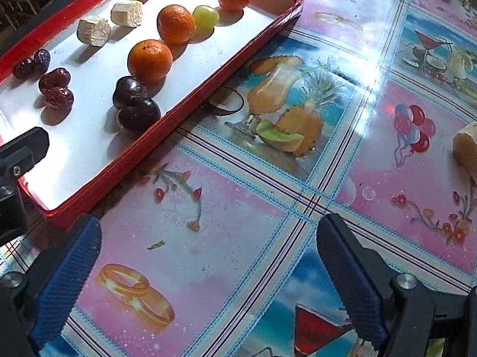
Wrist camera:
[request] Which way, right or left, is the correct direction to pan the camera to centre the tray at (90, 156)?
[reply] left
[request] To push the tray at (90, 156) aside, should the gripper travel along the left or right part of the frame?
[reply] left
